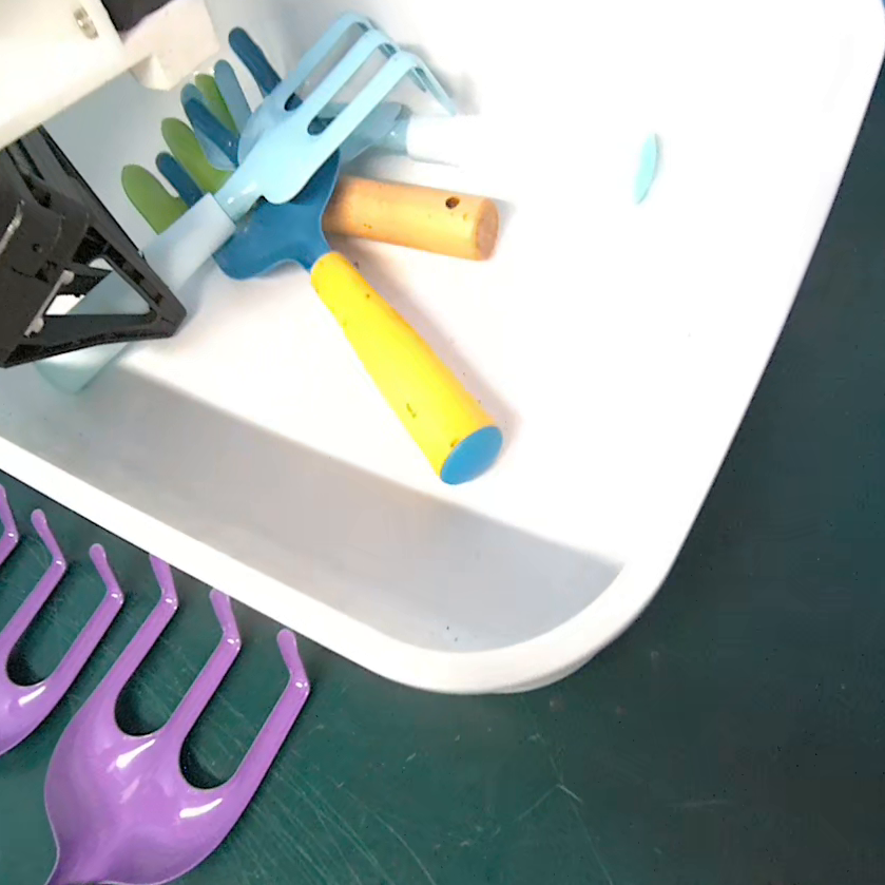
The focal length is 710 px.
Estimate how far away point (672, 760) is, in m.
0.206
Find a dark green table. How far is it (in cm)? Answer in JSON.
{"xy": [609, 866], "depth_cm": 19.9}
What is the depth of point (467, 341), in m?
0.284
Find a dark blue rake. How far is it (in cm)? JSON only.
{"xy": [280, 238], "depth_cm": 30.2}
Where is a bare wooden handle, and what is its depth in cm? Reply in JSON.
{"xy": [410, 215], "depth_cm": 29.4}
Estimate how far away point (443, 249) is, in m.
0.294
